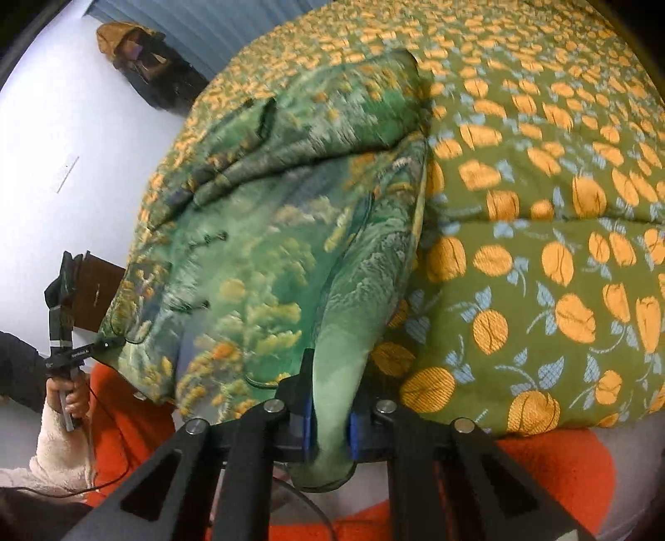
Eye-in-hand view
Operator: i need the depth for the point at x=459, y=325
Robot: Approx. 5.7 in.
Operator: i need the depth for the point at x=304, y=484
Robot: Approx. 2.8 in.
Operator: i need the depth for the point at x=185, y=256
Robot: Approx. 12.8 in.
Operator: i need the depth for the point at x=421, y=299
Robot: Approx. 6.4 in.
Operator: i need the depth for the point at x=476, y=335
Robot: Approx. 5.4 in.
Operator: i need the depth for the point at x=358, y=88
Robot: Approx. 8.7 in.
